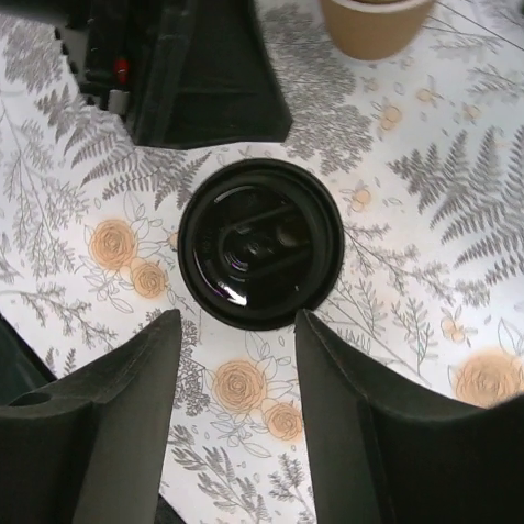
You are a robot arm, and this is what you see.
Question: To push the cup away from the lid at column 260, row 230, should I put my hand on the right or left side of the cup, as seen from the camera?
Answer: left

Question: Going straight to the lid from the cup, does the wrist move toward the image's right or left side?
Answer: left

